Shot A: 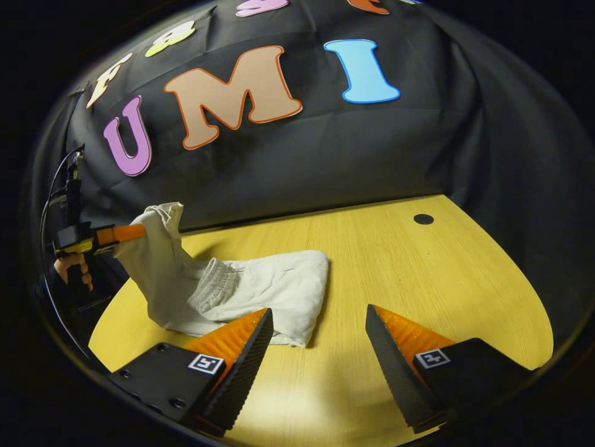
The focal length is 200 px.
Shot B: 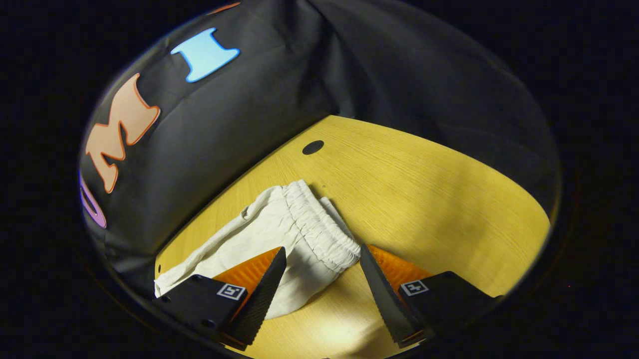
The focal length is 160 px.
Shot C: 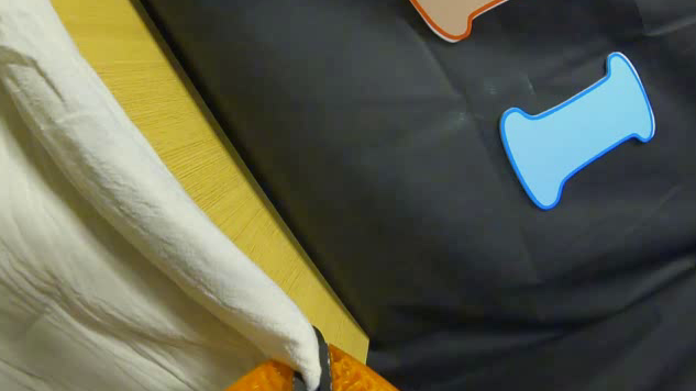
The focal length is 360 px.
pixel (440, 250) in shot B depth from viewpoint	11 cm
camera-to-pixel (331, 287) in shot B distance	13 cm
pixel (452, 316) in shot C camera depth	57 cm
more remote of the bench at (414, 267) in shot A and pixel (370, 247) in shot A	Pixel (370, 247) in shot A
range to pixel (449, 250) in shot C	51 cm
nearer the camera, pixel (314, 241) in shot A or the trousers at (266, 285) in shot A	The trousers at (266, 285) in shot A
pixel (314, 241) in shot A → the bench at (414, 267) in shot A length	26 cm
